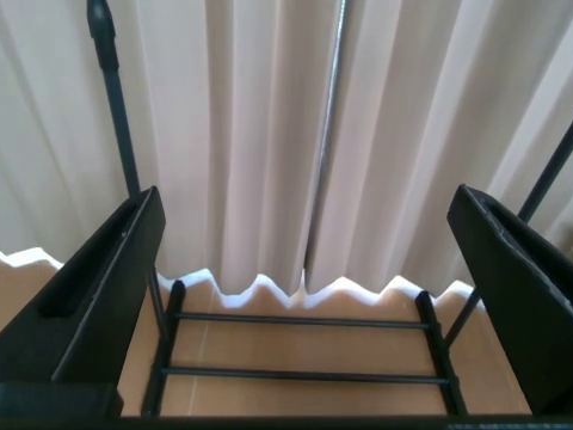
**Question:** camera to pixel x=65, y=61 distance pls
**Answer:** 818 millimeters

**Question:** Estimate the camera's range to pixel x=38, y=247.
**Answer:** 1262 millimeters

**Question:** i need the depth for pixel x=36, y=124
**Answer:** 927 millimeters

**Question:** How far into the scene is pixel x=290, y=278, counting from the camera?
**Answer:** 1170 millimeters

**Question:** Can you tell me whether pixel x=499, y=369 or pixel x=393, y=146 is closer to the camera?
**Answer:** pixel x=393, y=146

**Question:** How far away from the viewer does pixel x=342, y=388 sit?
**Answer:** 1031 millimeters

